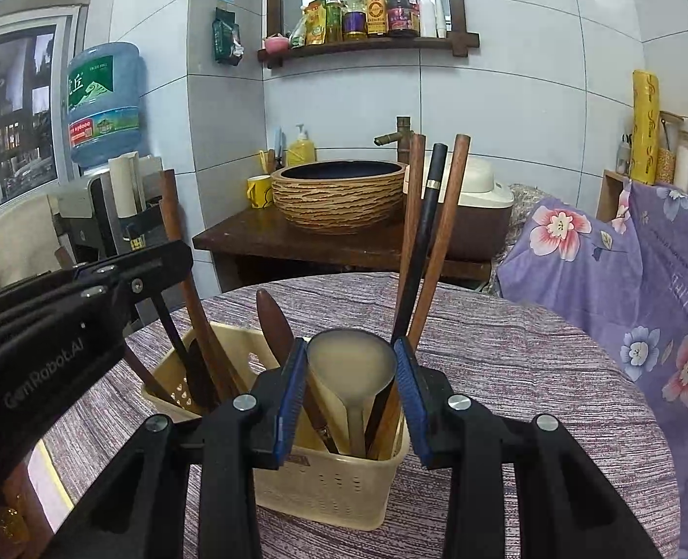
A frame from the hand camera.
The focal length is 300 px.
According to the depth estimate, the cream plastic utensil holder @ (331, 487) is 13 cm from the camera.
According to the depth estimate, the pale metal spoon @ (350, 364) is 12 cm from the camera.
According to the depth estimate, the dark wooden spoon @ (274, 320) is 16 cm from the camera.
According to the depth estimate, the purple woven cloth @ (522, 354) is 33 cm from the camera.
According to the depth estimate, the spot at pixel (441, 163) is 13 cm from the camera.
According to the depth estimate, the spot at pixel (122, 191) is 61 cm from the camera.
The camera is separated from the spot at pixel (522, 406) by 27 cm.
